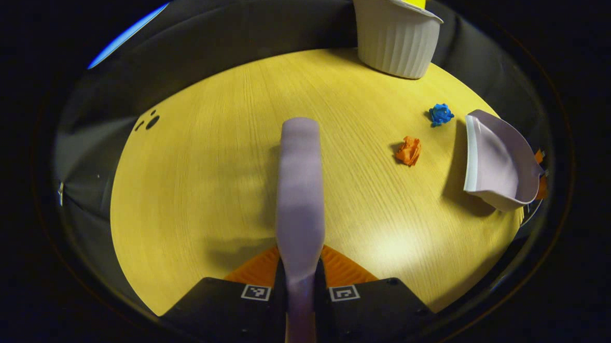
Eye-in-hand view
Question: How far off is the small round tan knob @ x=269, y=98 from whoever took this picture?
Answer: I don't see any small round tan knob in this image.

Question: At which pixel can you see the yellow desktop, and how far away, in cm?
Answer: x=216, y=151, 21.6 centimeters

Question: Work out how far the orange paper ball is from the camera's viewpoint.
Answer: 18.2 centimeters

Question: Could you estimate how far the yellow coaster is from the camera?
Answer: I don't see the yellow coaster anywhere in the frame.

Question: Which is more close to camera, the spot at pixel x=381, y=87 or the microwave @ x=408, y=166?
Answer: There isn't a microwave in this view.

